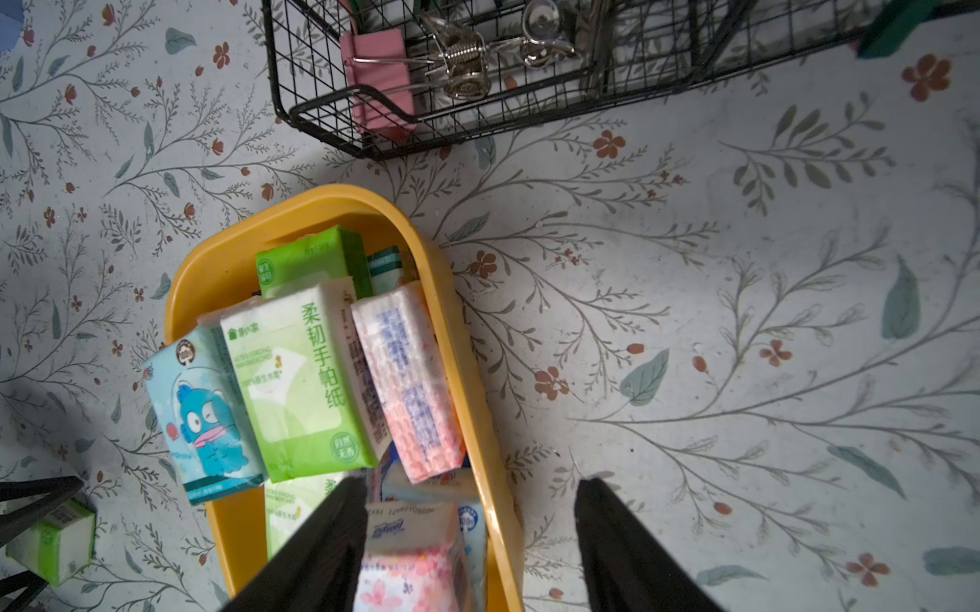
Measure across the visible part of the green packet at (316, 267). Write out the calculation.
Real span: about 5.7 cm
Endpoints: (258, 279), (366, 258)
Span in pixels = sqrt((366 - 258)^2 + (279 - 258)^2) = 110 px
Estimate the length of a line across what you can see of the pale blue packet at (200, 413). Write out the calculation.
Real span: about 7.2 cm
Endpoints: (177, 340), (226, 495)
Span in pixels = sqrt((226 - 177)^2 + (495 - 340)^2) = 163 px
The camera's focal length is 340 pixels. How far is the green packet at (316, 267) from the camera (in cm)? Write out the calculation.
Distance = focal length * real span / span in pixels = 340 * 5.7 / 110 = 17.6 cm
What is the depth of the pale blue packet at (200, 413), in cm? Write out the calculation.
Distance = focal length * real span / span in pixels = 340 * 7.2 / 163 = 15.0 cm
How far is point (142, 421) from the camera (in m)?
0.31
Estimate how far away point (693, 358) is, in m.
0.18
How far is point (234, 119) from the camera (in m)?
0.26
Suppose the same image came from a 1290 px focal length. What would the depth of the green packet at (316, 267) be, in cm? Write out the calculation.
Distance = focal length * real span / span in pixels = 1290 * 5.7 / 110 = 66.8 cm
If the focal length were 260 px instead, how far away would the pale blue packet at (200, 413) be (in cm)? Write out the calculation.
Distance = focal length * real span / span in pixels = 260 * 7.2 / 163 = 11.5 cm
